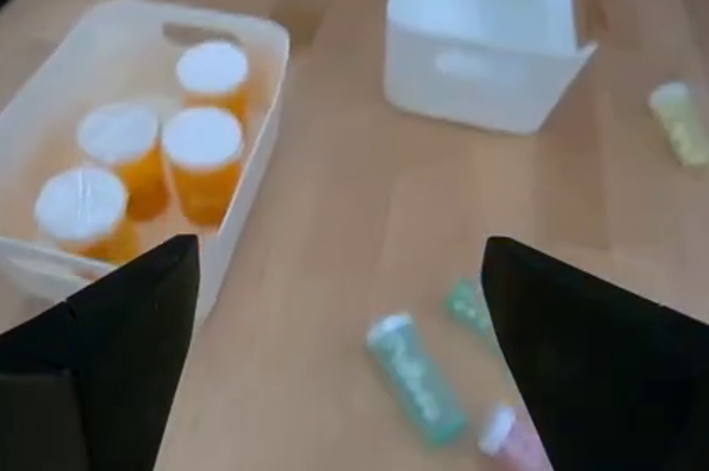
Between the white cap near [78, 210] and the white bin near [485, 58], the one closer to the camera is the white cap.
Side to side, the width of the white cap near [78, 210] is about 4.4 centimetres.
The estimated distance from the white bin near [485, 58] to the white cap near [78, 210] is 26.9 centimetres.
